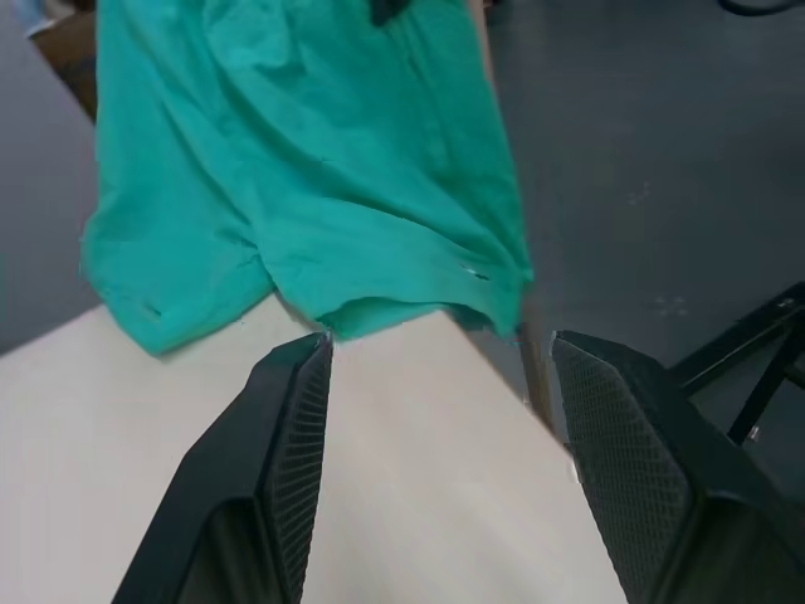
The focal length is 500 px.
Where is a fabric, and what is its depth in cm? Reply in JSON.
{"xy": [294, 147], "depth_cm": 38.2}
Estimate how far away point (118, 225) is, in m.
0.379
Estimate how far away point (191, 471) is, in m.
0.062
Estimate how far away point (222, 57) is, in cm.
37.2
